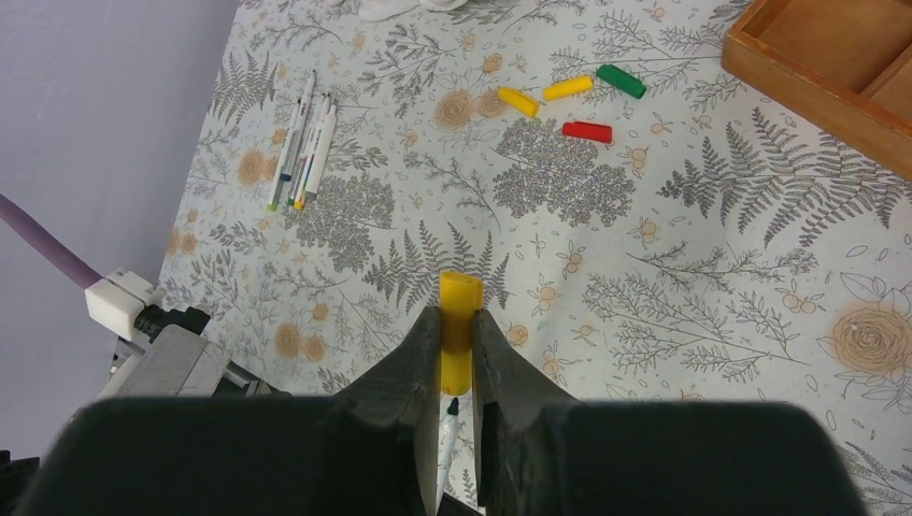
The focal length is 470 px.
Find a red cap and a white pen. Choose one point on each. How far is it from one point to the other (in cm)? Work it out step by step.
Red cap: at (581, 129), depth ~ 38.4 cm
White pen: at (321, 155), depth ~ 51.0 cm
Offset in the image plane ~ 25.2 cm
Depth offset = 51.0 - 38.4 = 12.6 cm
Total distance = sqrt(offset in the image plane**2 + depth offset**2) = sqrt(25.2**2 + 12.6**2) = 28.2 cm
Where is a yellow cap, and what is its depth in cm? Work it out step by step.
Location: (460, 285)
Opposite edges: (461, 273), (462, 392)
Apparent span = sqrt((462 - 461)**2 + (392 - 273)**2) = 119 px
Actual span ~ 3.9 cm
Distance from the camera = focal length * actual span / apparent span = 470 * 3.9 / 119 = 15.4 cm
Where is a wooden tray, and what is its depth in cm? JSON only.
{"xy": [818, 51], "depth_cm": 32.1}
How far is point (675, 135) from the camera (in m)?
0.36
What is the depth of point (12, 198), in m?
0.52
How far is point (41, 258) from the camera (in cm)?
55.5
